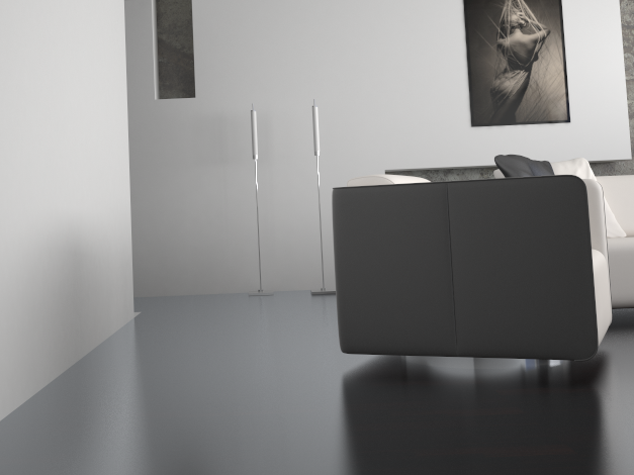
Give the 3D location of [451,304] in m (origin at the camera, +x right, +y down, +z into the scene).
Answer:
(0.47, 0.23, 3.19)

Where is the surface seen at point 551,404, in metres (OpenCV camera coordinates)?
(0.66, 0.47, 2.63)

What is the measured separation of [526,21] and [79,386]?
16.0 feet

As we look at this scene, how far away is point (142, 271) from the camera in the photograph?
6.66 meters

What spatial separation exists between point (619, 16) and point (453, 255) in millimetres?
4431

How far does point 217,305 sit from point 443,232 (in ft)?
9.42

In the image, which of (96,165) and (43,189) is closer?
(43,189)

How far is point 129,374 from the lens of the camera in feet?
11.0

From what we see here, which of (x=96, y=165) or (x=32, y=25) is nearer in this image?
(x=32, y=25)

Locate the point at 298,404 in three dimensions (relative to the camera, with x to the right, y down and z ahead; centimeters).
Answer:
(-6, 49, 273)

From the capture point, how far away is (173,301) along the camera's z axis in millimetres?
6202

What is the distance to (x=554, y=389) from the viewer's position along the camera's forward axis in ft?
9.31

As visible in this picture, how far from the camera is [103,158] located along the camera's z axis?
14.4 ft

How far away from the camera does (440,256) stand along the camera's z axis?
10.5 feet

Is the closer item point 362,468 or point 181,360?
point 362,468

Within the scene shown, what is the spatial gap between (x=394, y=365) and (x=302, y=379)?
40 centimetres

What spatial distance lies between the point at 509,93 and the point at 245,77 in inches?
78.8

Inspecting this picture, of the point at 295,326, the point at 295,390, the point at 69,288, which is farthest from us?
the point at 295,326

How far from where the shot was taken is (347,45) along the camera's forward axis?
671 centimetres

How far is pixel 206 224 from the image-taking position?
6678 mm

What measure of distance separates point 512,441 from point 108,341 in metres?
2.51

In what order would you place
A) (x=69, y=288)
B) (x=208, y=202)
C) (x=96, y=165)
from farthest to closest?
(x=208, y=202)
(x=96, y=165)
(x=69, y=288)

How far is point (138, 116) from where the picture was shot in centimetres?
663
